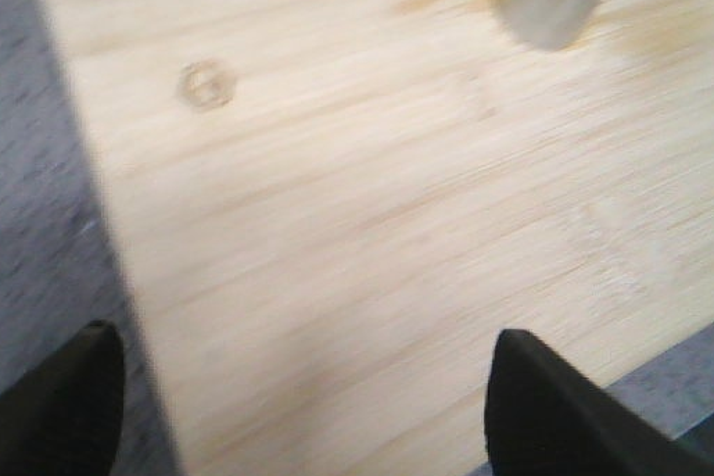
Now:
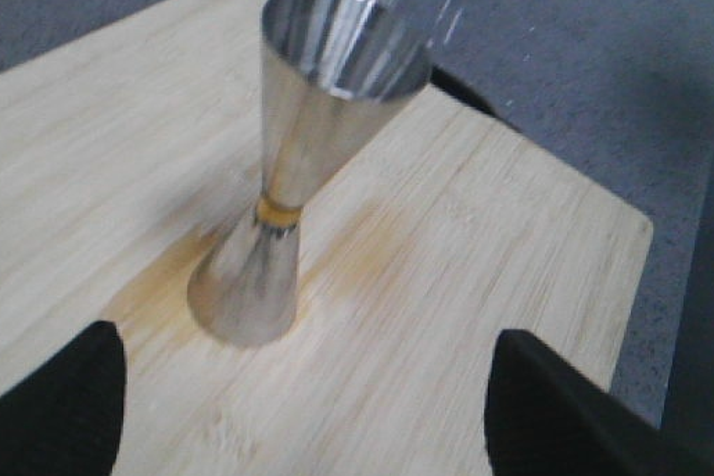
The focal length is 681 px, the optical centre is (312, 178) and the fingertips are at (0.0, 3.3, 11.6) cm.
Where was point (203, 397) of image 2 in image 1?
[472, 56]
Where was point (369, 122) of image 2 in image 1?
out of view
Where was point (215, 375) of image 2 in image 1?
[489, 46]
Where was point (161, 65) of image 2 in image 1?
out of view
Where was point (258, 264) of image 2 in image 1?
out of view
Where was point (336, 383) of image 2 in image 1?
[580, 108]
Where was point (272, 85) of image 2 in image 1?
out of view
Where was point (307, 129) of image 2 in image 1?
out of view
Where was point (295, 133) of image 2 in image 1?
out of view
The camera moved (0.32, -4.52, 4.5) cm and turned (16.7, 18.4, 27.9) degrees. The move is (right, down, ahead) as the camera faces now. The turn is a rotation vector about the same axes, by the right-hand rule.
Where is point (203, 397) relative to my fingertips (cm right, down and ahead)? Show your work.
In image 1: (472, 56)
Lens distortion: small
Corrected for the turn = (472, 56) rotated by (-16.7, -18.4, -27.9) degrees = (231, 244)
Shift in y = 244 − 397 = -153 px
Pixels from centre = 244 − 178 = 66 px
Depth = (focal length × move down − pixels from centre × move ahead) ÷ shift = (681 × (-4.52) − 66 × 4.5) ÷ (-153) = (-3078.12 − 297) ÷ (-153) = -3375.12 ÷ (-153) = 22.1 cm
Right of the camera = (x − centre x) × depth ÷ focal length = (203 − 312) × 22.1 ÷ 681 = -3.5 cm
Down from the camera = (y − centre y) × depth ÷ focal length = (397 − 178) × 22.1 ÷ 681 = 7.1 cm
Offset = (right, down, depth) − fingertips = (-3.5, 7.1, 22.1) − (0.0, 3.3, 11.6) = (-3.5, 3.8, 10.5) cm
Between the fingers? no
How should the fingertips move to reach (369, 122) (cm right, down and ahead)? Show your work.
In image 1: out of view, so can't triangulate
Depth ≈ 18.0 cm
Right of the camera = (x − centre x) × depth ÷ focal length = (369 − 312) × 18.0 ÷ 681 = 1.5 cm
Down from the camera = (y − centre y) × depth ÷ focal length = (122 − 178) × 18.0 ÷ 681 = -1.5 cm
Offset = (right, down, depth) − fingertips = (1.5, -1.5, 18.0) − (0.0, 3.3, 11.6) = (1.5, -4.8, 6.4) cm
Between the fingers? no
